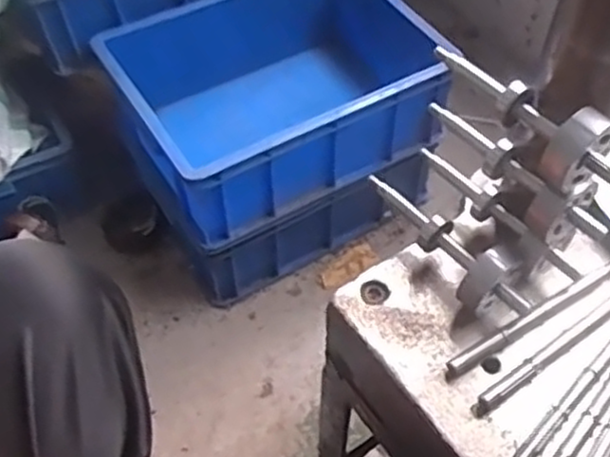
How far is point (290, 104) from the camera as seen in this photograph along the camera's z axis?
44.18 inches

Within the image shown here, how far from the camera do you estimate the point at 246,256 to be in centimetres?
101.7

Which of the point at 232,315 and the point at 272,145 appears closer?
the point at 272,145

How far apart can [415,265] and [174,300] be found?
22.16 inches

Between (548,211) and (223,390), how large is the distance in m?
0.609

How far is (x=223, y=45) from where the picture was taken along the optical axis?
108.0 cm

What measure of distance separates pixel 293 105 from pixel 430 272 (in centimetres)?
60.6

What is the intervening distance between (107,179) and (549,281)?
0.783m

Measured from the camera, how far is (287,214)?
974 mm

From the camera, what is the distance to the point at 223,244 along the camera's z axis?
94.0 centimetres

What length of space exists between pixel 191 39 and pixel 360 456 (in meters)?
0.610

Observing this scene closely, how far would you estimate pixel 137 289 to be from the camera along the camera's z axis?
41.95 inches

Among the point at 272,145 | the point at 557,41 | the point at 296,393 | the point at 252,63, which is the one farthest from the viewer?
the point at 252,63

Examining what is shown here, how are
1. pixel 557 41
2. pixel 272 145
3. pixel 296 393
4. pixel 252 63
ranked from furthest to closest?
pixel 252 63
pixel 296 393
pixel 272 145
pixel 557 41

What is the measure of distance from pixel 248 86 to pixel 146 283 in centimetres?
33.0

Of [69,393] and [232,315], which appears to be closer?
[69,393]

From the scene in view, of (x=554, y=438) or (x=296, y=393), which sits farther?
(x=296, y=393)

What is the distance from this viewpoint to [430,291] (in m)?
0.561

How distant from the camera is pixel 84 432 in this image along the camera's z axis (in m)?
0.503

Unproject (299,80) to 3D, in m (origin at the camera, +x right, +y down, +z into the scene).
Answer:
(-0.008, -0.226, 1.133)

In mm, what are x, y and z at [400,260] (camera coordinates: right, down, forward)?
(76, 25, 575)

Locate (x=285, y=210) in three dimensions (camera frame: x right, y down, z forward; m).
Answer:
(-0.026, -0.024, 0.969)

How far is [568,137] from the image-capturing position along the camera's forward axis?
1.451 ft
